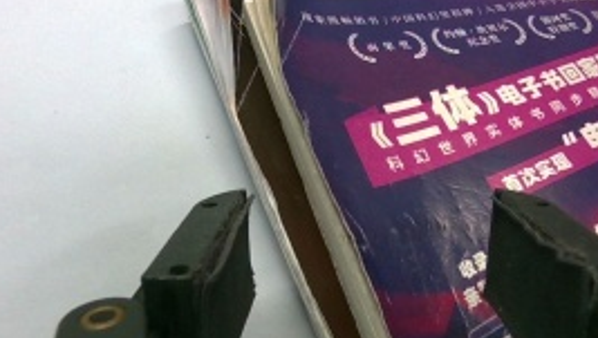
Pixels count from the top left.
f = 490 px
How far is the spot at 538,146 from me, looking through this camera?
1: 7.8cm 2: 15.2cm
2
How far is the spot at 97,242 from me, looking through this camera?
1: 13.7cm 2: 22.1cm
1
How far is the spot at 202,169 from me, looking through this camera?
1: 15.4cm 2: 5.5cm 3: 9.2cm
1
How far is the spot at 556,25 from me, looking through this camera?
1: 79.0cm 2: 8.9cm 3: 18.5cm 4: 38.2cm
3
